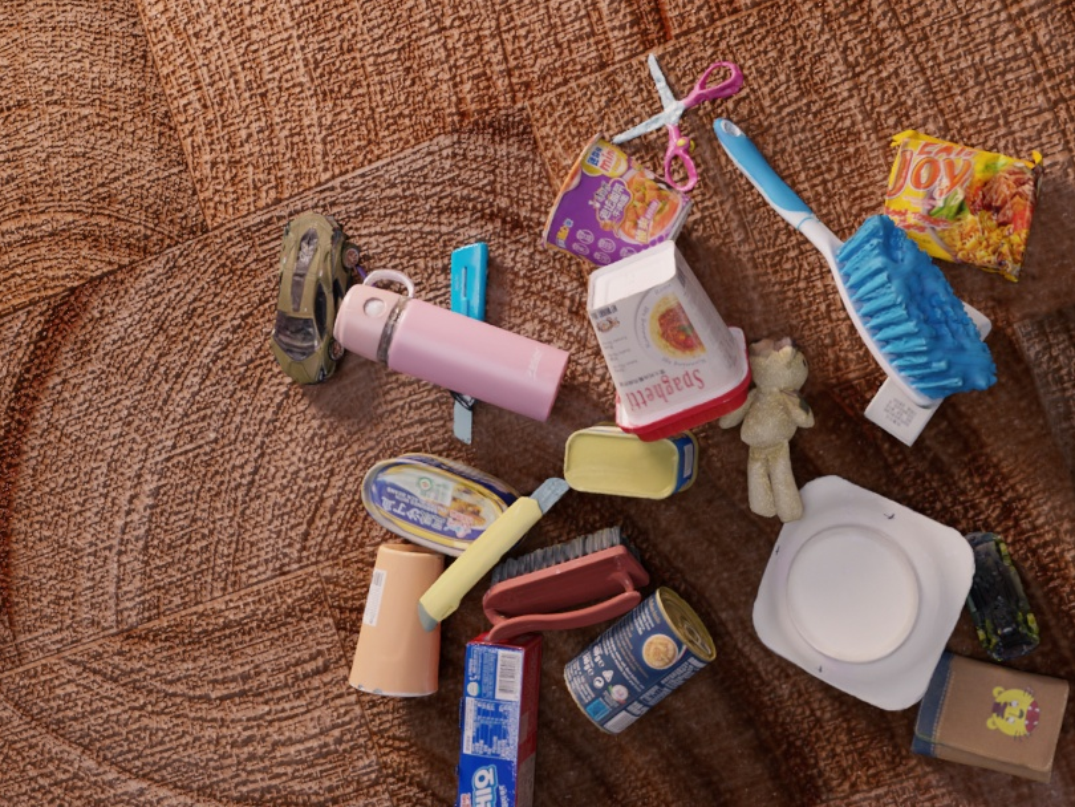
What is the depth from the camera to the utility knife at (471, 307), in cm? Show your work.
Edges: (469, 245), (469, 444)
Actual size across the view ≈ 18.0 cm
Apparent size = 444 - 245 = 199 px
Focal length ≈ 1220 px
Distance = focal length * actual size / apparent size = 1220 * 18.0 / 199 = 110.4 cm
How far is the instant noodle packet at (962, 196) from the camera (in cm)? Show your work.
Edges: (886, 193), (1032, 217)
Actual size across the view ≈ 12.2 cm
Apparent size = sqrt((1032 - 886)^2 + (217 - 193)^2) = 148 px
Distance = focal length * actual size / apparent size = 1220 * 12.2 / 148 = 100.6 cm
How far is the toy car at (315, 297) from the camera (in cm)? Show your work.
Edges: (323, 214), (306, 384)
Actual size across the view ≈ 15.7 cm
Apparent size = sqrt((323 - 306)^2 + (384 - 214)^2) = 171 px
Distance = focal length * actual size / apparent size = 1220 * 15.7 / 171 = 112.0 cm
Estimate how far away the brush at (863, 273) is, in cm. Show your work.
Edges: (723, 117), (962, 391)
Actual size across the view ≈ 29.7 cm
Apparent size = sqrt((962 - 723)^2 + (391 - 117)^2) = 364 px
Distance = focal length * actual size / apparent size = 1220 * 29.7 / 364 = 99.5 cm
